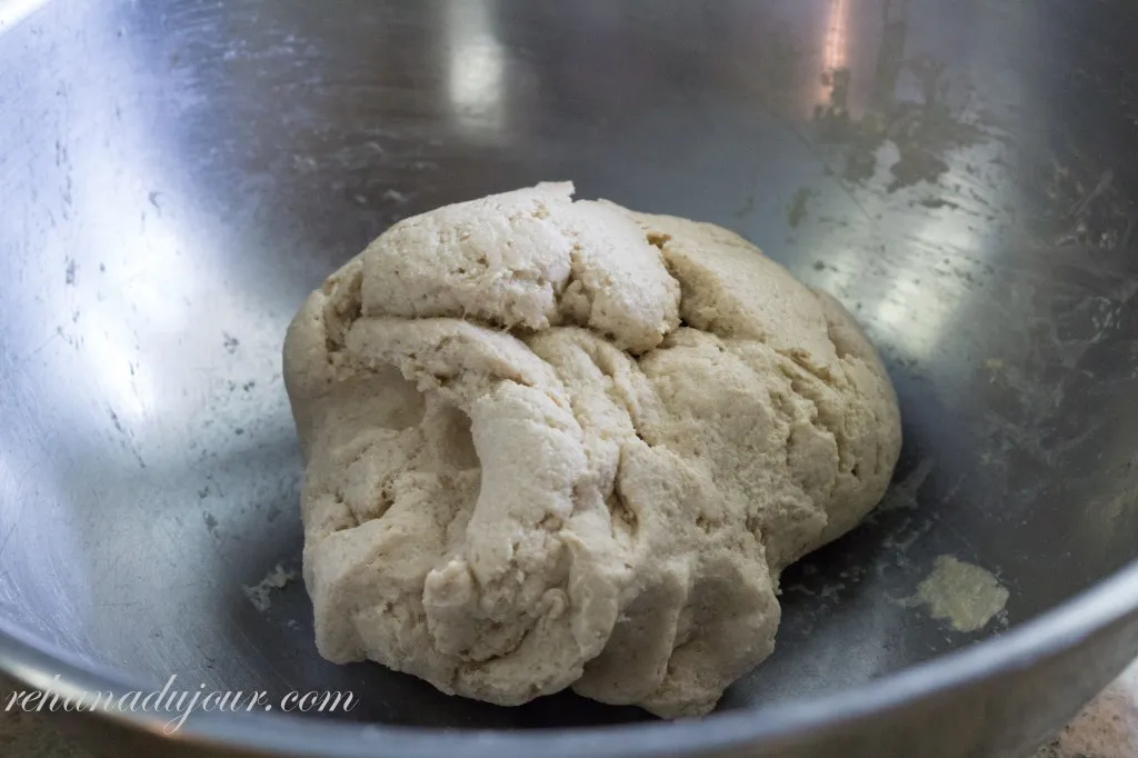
How wide is the raw dough at [571, 447] from the gripper's point of view?
Answer:
15.5 centimeters
